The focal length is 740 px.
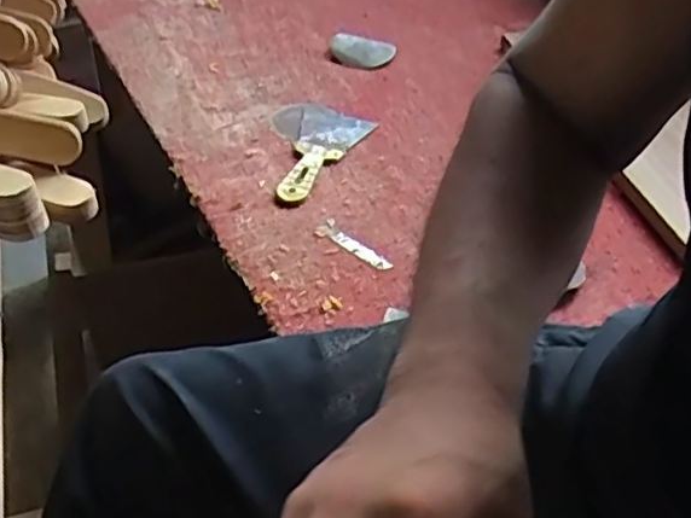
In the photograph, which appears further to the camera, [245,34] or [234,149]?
[245,34]

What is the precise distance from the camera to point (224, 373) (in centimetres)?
52.3

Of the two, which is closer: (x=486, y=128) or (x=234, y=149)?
(x=486, y=128)

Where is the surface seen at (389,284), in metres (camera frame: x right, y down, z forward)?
(0.044, 0.026, 0.747)

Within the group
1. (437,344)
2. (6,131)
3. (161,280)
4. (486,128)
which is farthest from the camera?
(161,280)

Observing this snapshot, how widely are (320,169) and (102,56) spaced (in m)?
0.42

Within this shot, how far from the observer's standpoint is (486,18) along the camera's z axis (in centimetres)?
124.6

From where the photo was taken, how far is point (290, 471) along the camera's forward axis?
46.1cm

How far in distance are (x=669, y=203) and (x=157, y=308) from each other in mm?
698

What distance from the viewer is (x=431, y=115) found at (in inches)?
39.38

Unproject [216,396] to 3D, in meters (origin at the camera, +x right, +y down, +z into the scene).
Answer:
(-0.088, 0.095, 0.509)

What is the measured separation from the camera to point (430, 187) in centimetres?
88.4

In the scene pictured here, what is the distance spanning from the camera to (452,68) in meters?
1.12

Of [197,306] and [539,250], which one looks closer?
[539,250]

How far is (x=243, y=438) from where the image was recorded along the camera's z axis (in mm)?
481

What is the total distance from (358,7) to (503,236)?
3.291ft

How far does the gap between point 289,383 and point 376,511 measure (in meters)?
0.28

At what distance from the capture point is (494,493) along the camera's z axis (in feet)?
0.80

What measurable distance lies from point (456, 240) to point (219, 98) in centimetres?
70.6

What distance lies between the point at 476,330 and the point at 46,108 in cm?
61.2

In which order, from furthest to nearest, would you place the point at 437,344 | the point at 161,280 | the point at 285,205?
1. the point at 161,280
2. the point at 285,205
3. the point at 437,344

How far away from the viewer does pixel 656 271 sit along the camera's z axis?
0.78m

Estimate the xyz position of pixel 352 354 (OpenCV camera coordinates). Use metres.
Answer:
(0.005, 0.065, 0.506)
